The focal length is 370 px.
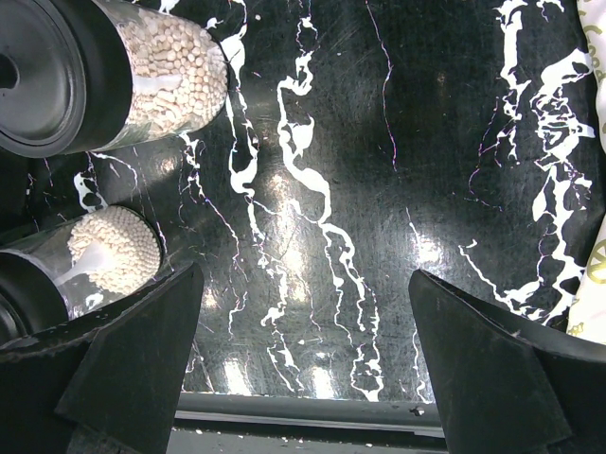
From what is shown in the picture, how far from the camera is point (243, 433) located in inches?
12.84

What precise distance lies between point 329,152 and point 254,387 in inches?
7.95

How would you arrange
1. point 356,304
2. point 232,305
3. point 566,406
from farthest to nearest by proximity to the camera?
point 232,305
point 356,304
point 566,406

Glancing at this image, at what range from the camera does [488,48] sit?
0.596ft

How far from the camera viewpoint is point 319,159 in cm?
22.3

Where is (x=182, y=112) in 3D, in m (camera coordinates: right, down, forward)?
(-0.064, -0.061, 0.189)

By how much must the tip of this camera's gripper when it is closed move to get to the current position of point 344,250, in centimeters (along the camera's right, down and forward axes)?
(2.6, -0.7, 9.1)

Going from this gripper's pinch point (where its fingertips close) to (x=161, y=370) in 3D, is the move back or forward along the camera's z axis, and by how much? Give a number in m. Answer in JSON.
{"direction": "back", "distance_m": 0.039}

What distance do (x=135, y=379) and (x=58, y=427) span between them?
2.8 cm

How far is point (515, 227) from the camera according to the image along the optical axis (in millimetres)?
208

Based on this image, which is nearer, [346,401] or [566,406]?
[566,406]

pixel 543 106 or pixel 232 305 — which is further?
pixel 232 305

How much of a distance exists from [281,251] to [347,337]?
0.078 meters

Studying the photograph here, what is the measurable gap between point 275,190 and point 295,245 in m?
0.039

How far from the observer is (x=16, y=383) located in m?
0.057

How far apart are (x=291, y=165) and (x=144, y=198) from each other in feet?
0.376

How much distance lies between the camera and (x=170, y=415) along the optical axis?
118mm

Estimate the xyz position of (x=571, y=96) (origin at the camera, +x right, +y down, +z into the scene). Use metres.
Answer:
(0.130, -0.066, 0.180)

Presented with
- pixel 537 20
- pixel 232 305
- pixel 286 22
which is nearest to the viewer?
pixel 537 20

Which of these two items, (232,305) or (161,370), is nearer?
(161,370)

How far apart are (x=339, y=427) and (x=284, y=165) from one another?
0.734 feet

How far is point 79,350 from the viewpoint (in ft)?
0.236

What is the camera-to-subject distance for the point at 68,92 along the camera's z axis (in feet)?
0.417

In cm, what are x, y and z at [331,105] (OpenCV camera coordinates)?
(1.4, -7.1, 21.1)

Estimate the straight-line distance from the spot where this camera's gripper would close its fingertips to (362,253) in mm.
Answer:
96

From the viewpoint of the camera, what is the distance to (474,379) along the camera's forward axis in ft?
0.298

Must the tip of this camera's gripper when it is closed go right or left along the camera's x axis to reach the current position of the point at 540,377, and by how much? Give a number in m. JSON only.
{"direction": "right", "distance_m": 0.043}
